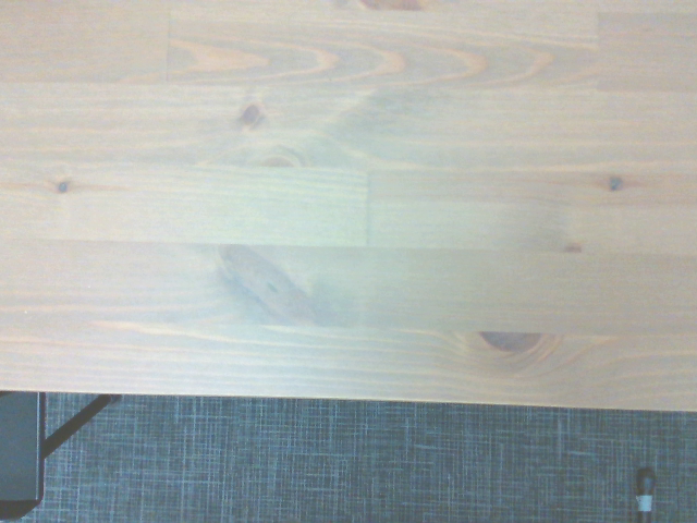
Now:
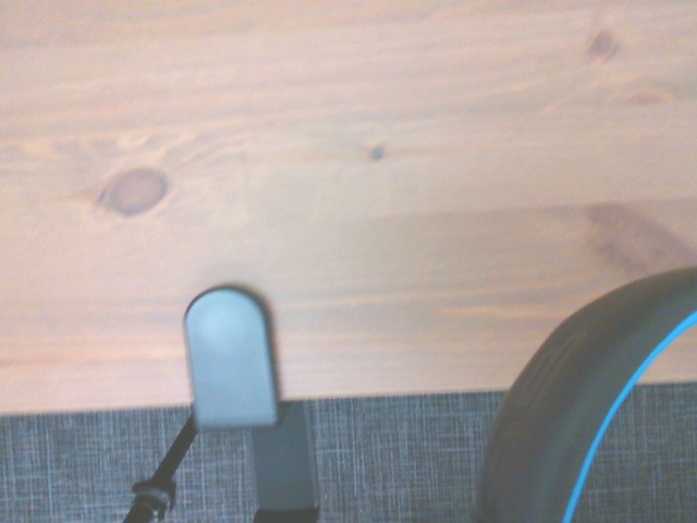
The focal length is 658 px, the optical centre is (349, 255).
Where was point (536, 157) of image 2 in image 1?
[188, 201]
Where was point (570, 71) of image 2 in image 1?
[221, 135]
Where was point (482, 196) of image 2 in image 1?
[142, 229]
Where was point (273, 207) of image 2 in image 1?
out of view
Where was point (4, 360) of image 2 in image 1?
out of view
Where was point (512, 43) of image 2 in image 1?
[178, 108]
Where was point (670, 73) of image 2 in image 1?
[300, 144]
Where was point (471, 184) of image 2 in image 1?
[133, 218]
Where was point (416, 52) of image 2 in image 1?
[102, 109]
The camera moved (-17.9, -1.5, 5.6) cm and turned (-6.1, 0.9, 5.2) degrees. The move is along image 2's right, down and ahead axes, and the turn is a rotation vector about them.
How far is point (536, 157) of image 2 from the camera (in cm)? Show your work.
Same point in image 1: (188, 201)
Lens distortion: small
With the camera's turn undone = (188, 201) rotated by (6.1, -0.9, -5.2) degrees = (167, 145)
Disparity in x = 167 - 536 = -369 px
Pixels from centre = 167 - 349 = -182 px
Depth = (focal length · move right - pixels from centre · move ahead) / disparity = (658 · (-17.9) - (-182) · 5.6) / (-369) = (-11778.2 - (-1019.2)) / (-369) = -10759 / (-369) = 29.2 cm
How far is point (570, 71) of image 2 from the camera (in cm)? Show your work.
Same point in image 1: (221, 135)
Lens distortion: small
With the camera's turn undone = (221, 135) rotated by (6.1, -0.9, -5.2) degrees = (193, 74)
Disparity in x = 193 - 570 = -377 px
Pixels from centre = 193 - 349 = -156 px
Depth = (focal length · move right - pixels from centre · move ahead) / disparity = (658 · (-17.9) - (-156) · 5.6) / (-377) = (-11778.2 - (-873.6)) / (-377) = -10904.6 / (-377) = 28.9 cm
